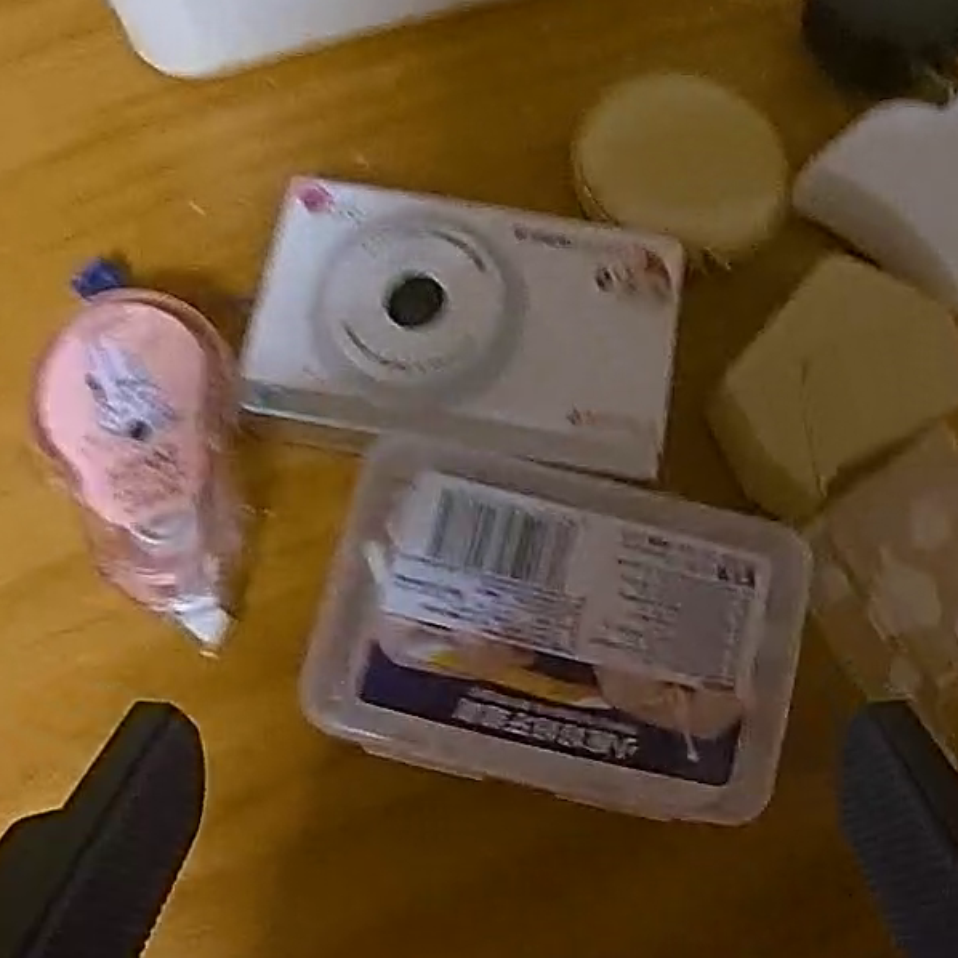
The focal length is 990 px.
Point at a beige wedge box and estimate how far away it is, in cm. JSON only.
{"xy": [846, 380], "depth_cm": 20.2}
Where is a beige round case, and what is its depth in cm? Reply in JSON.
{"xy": [681, 164], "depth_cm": 22.5}
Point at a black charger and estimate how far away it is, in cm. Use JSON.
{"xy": [902, 20], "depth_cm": 23.2}
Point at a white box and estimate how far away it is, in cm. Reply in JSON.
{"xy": [934, 188], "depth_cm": 22.0}
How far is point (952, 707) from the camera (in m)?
0.204
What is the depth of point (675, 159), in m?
0.225
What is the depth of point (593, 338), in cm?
20.5
